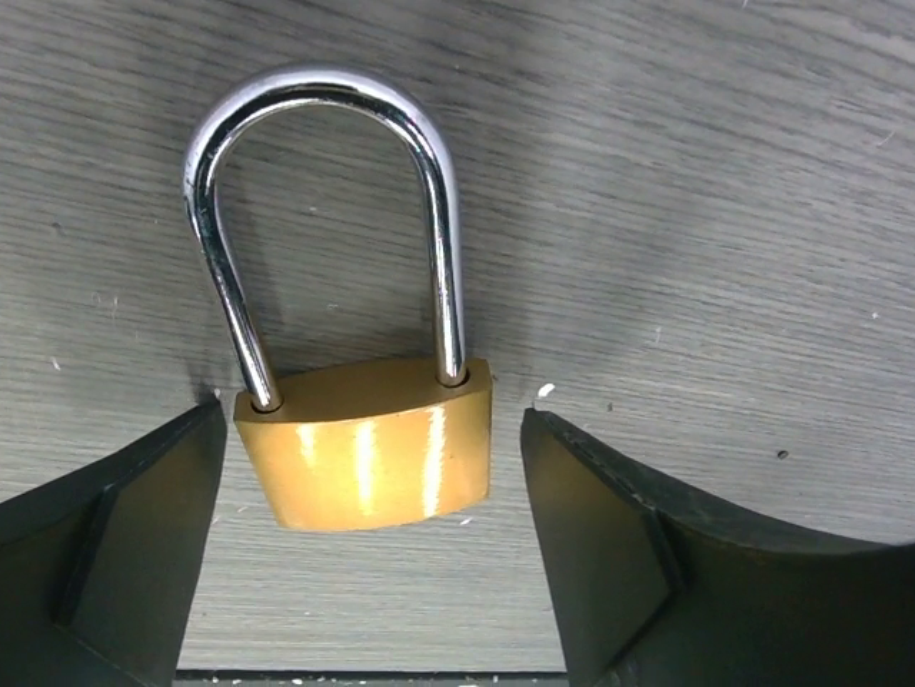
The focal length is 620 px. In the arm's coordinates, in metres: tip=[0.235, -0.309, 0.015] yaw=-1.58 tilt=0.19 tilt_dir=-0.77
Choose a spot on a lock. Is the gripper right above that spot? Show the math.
Lock: pixel (366, 432)
Where the gripper would land: (368, 421)
Offset right in the image ~ -0.002 m
Offset up in the image ~ 0.014 m
Image right, in the arm's axes = (cos(yaw), sin(yaw)) = (cos(-1.58), sin(-1.58)) = (-0.009, -1.000)
Image up, in the arm's axes = (-sin(yaw), cos(yaw)) = (1.000, -0.009)
Move = offset right * image right + offset up * image up = -0.002 * (-0.009, -1.000) + 0.014 * (1.000, -0.009) = (0.014, 0.002) m
Goal = tip + move = (0.235, -0.309) + (0.014, 0.002) = (0.249, -0.307) m
Distance to move = sqrt(0.014**2 + 0.002**2) = 0.014 m
Lined up (within 0.02 m)? 0.014 < 0.02, so yes
